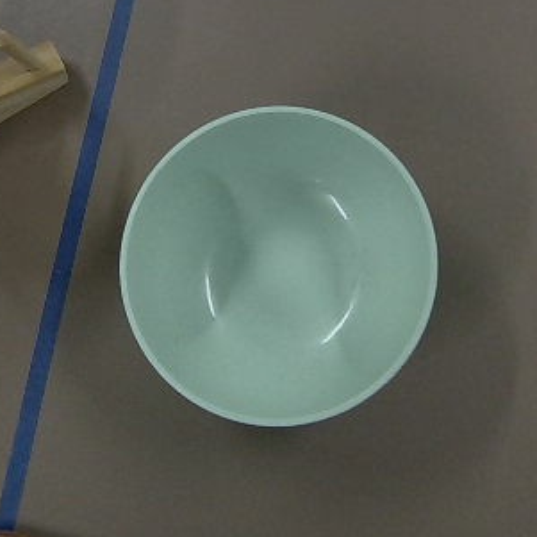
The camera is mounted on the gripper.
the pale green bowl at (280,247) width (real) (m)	0.13
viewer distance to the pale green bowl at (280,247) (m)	0.40
